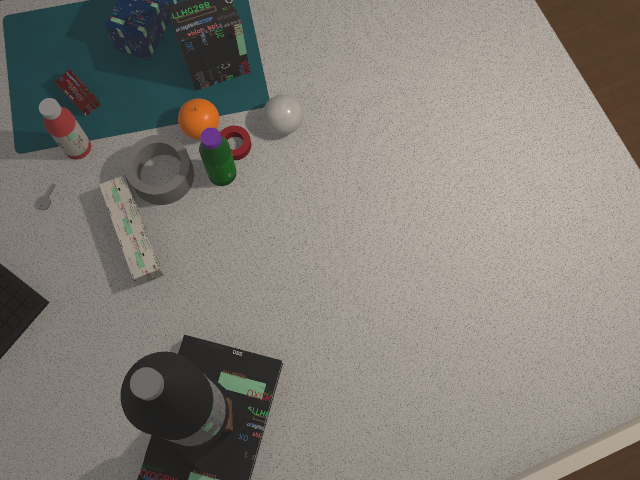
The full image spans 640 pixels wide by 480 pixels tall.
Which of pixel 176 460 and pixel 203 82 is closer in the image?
pixel 176 460

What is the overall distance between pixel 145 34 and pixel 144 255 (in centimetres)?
38.4

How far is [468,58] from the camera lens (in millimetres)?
1354

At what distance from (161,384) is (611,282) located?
0.784 m

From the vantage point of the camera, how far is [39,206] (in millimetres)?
1270

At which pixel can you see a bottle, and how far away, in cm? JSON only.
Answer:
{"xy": [64, 129], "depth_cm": 120.2}

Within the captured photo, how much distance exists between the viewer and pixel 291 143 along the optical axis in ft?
4.285

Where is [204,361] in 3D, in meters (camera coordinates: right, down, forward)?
(-0.174, 0.183, 1.166)

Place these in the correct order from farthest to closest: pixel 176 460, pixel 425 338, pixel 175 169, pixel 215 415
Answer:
pixel 175 169
pixel 425 338
pixel 176 460
pixel 215 415

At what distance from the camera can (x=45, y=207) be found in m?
1.269

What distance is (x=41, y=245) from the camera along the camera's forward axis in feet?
4.110

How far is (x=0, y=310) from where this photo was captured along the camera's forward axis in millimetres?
1205

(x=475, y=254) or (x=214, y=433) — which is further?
(x=475, y=254)

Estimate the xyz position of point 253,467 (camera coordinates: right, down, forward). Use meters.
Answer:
(-0.098, 0.336, 1.142)

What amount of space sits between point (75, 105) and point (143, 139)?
0.542 ft

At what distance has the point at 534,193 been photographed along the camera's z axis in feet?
4.182

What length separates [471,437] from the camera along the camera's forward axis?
1154mm

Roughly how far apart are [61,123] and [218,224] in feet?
0.945
